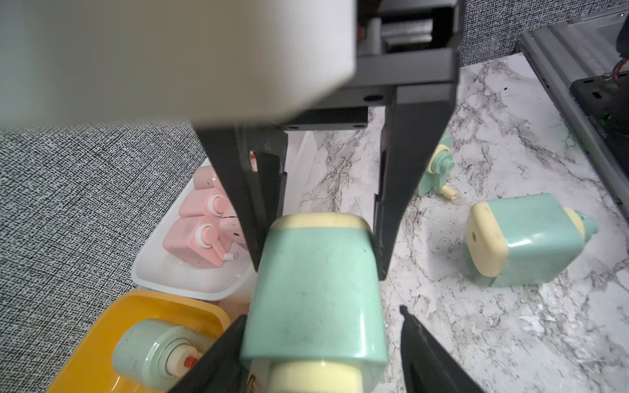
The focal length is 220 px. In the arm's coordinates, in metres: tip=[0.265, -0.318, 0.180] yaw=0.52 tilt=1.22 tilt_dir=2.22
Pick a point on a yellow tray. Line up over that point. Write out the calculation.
Yellow tray: at (86, 374)
Going straight down, the gripper lands at: (321, 324)
Offset right in the picture ≈ -0.373 m
Offset up in the picture ≈ 0.006 m, ignoring height (the point only appears below the landing spot because of the viewpoint)
Picture right, in the arm's axes = (cos(yaw), sin(yaw)) = (cos(0.52), sin(0.52)) = (0.868, 0.497)
Picture up, in the arm's axes = (-sin(yaw), cos(yaw)) = (-0.497, 0.868)
Move = offset right * picture right + offset up * picture up = -0.373 * (0.868, 0.497) + 0.006 * (-0.497, 0.868) = (-0.327, -0.180) m
Target = tip + move = (0.265, -0.318) + (-0.327, -0.180) = (-0.062, -0.498) m
Distance to move = sqrt((-0.327)^2 + (-0.180)^2) = 0.373 m
Lined up already (within 0.02 m)? 0.373 >= 0.02, so no
